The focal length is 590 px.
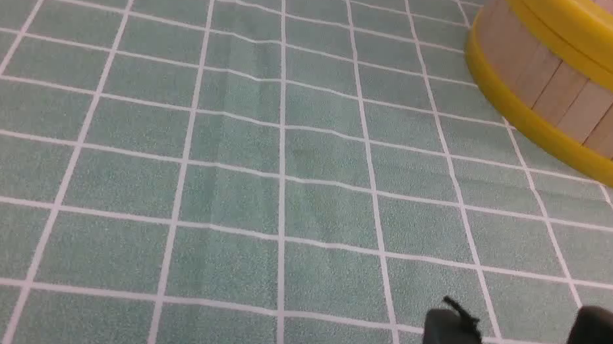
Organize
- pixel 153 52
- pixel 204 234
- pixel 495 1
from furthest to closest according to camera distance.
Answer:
pixel 495 1, pixel 153 52, pixel 204 234

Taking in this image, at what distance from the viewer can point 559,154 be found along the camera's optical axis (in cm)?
36.3

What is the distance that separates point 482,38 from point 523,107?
0.196ft

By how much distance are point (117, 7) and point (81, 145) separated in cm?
12.3

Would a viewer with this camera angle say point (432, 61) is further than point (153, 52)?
Yes

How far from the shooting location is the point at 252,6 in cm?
40.0

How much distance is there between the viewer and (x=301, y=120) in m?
0.328

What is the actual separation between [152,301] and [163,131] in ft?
0.325

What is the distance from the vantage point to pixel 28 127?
0.887 ft

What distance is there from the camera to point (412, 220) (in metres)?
0.294

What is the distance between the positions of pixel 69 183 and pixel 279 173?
0.318ft

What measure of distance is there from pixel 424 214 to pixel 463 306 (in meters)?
0.054

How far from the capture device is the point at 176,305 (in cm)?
22.4

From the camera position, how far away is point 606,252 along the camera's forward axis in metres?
0.313

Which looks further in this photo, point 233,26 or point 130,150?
point 233,26

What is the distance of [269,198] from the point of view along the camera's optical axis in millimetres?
278

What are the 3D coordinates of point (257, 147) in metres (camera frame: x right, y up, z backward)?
(-0.025, 0.013, -0.302)

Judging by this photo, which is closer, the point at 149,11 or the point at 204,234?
the point at 204,234

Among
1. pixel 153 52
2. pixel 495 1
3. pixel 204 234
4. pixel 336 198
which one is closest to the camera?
pixel 204 234

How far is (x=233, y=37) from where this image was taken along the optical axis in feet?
1.208

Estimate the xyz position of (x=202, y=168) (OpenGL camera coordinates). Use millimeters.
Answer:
(-49, 2, -281)

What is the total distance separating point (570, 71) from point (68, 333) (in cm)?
29.0

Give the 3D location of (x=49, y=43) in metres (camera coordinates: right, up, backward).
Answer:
(-0.137, 0.069, -0.318)
